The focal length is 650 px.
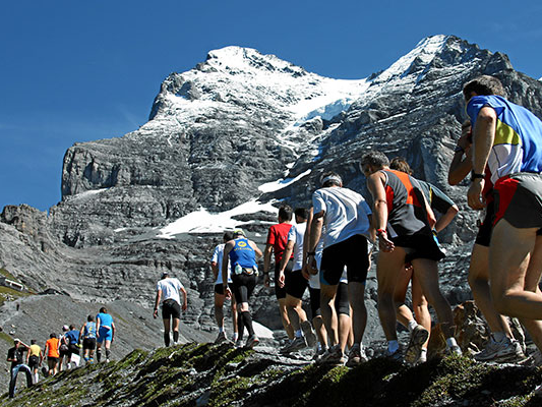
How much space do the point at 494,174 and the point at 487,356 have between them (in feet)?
5.81

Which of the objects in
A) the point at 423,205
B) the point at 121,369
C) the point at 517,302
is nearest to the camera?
the point at 517,302

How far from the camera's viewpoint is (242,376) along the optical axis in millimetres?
10037

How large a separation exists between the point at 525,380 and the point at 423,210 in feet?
10.5

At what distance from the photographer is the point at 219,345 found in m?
14.1

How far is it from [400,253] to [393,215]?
514mm

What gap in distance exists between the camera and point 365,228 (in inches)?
354

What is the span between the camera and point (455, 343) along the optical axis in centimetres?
714

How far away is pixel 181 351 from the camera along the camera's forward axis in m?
15.3

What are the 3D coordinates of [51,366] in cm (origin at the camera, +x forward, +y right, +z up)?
(2680, -891, -663)

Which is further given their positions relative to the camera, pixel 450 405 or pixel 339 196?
pixel 339 196

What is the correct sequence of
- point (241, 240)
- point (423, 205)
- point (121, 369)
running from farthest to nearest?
point (121, 369) → point (241, 240) → point (423, 205)

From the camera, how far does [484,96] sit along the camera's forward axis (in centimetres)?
629

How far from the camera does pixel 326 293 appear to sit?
361 inches

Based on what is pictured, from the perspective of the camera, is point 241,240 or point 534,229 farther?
point 241,240

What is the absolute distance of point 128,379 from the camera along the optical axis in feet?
52.2

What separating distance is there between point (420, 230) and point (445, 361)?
200cm

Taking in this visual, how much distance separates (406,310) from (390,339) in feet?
2.25

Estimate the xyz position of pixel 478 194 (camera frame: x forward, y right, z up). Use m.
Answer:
(6.33, 2.04, 0.08)

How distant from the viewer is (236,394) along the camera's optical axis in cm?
899

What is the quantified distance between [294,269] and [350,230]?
13.3 ft

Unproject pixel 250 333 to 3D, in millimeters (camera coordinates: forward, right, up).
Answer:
(13374, -413, -2659)

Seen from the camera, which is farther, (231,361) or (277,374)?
(231,361)
